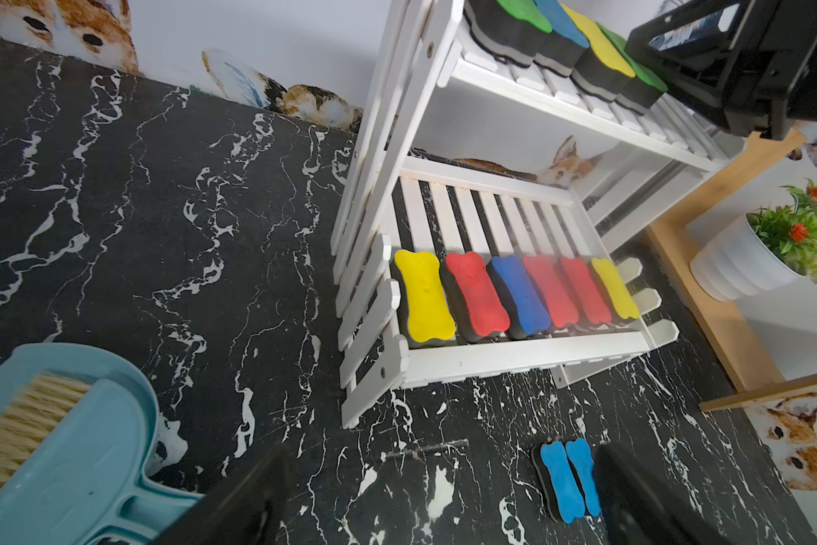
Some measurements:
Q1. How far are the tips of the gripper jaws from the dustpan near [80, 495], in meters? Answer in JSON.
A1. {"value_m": 0.27}

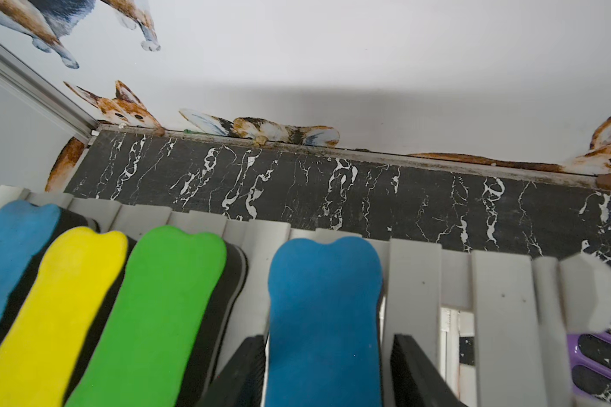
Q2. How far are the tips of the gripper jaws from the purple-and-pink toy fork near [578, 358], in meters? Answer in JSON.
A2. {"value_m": 0.36}

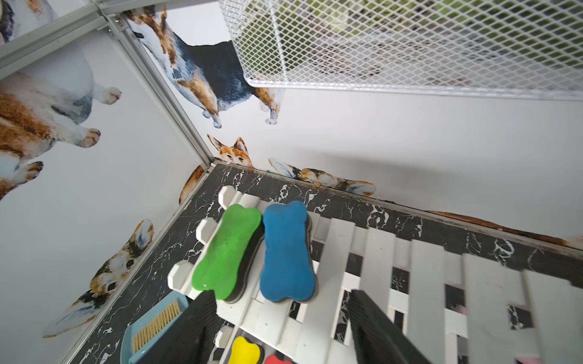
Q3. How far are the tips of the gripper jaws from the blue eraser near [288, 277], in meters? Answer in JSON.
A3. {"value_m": 0.05}

